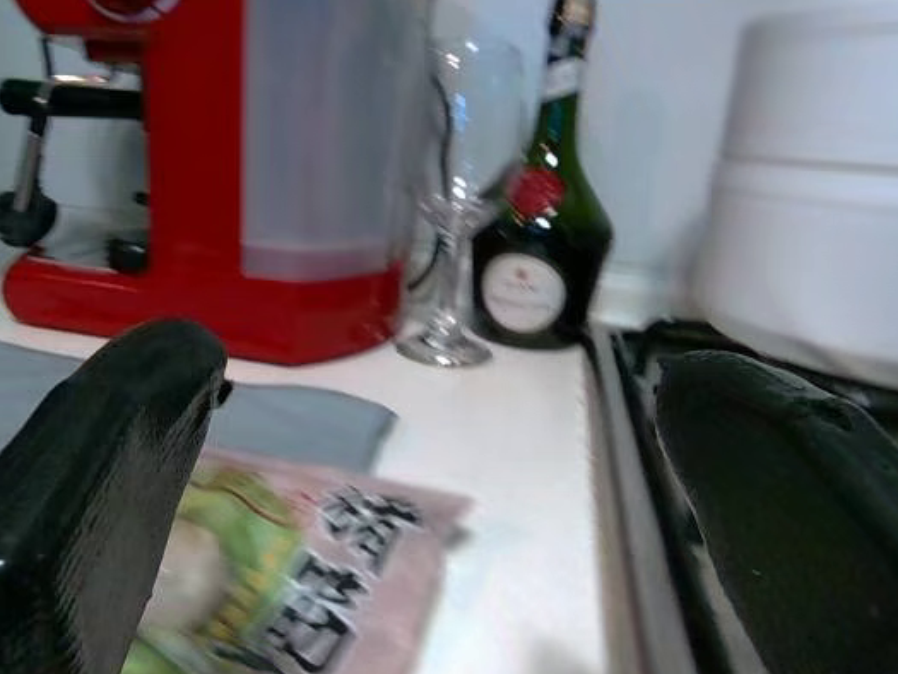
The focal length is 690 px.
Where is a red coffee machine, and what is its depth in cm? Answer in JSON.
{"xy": [267, 17], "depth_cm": 37.8}
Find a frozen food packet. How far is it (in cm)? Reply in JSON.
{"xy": [298, 585], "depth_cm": 18.5}
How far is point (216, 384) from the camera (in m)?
0.10
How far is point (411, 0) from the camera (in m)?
0.42
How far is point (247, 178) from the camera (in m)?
0.40
